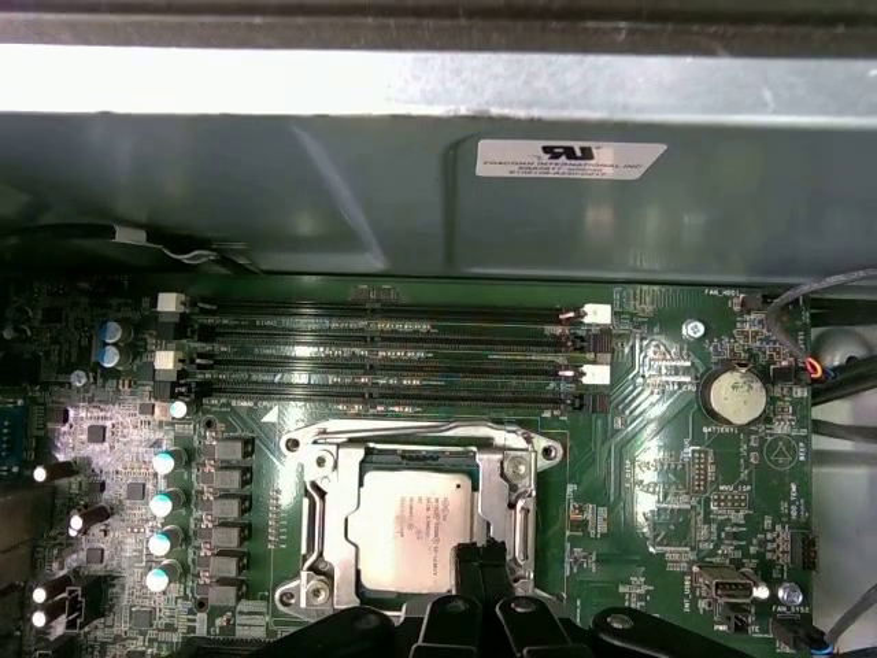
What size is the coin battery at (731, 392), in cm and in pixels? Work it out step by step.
True span ≈ 2.2 cm
Edges: (730, 425), (733, 364)
Apparent span = √((733 - 730)² + (425 - 364)²) = 61 px
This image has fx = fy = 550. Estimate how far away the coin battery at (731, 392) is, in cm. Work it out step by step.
Distance from the camera = focal length · true span / apparent span = 550 · 2.2 / 61 = 19.8 cm
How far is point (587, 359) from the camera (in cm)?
19.1
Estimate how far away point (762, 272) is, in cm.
16.9
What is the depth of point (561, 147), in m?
0.09
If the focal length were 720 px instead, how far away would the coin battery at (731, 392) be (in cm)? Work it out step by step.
Distance from the camera = focal length · true span / apparent span = 720 · 2.2 / 61 = 26.0 cm
